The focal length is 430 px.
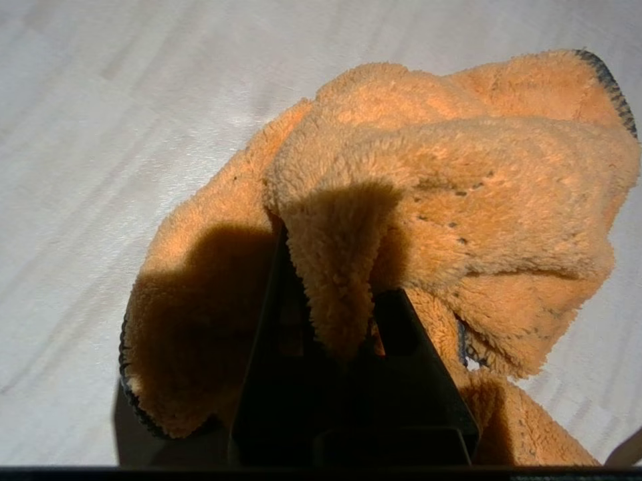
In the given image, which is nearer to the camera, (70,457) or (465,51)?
(70,457)

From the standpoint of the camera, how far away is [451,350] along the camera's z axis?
11.9 centimetres

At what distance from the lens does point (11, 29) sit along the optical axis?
147 millimetres

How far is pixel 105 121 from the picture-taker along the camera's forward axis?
0.148 m

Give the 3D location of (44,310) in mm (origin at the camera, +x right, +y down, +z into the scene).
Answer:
(-92, 23, 137)

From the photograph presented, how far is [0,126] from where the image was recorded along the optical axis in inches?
5.61

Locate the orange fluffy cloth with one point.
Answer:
(453,181)

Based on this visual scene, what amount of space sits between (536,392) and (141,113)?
0.172 meters

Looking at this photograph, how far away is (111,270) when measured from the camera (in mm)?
142

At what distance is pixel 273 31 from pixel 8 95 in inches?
3.83

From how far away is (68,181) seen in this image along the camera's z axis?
143 mm

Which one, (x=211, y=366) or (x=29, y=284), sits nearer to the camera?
(x=211, y=366)

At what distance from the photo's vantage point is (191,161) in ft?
0.493

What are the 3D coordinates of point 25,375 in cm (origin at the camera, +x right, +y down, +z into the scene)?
(-9.6, 4.4, 13.4)

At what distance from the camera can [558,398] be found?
15.8 centimetres

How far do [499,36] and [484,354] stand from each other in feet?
0.410

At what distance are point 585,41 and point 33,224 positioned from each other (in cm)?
22.0

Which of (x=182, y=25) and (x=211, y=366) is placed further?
(x=182, y=25)
